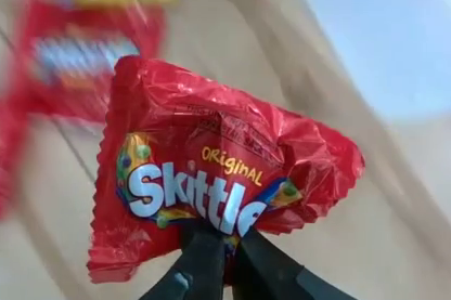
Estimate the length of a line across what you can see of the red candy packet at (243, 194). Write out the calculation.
True size ≈ 6.9 cm
Endpoints: (100, 166), (326, 211)
Size in pixels = √((326 - 100)² + (211 - 166)²) = 230 px
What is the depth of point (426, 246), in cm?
18.1
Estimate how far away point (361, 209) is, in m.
0.184
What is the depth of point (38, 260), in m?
0.187
